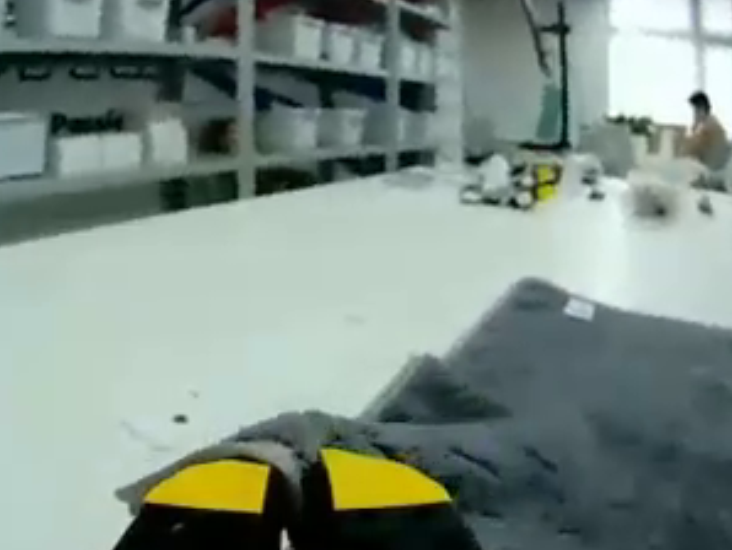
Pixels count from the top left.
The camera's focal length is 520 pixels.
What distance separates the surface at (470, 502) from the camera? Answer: 0.25 m
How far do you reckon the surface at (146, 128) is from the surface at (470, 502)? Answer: 2.54 m
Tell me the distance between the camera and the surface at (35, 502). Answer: 0.23 m
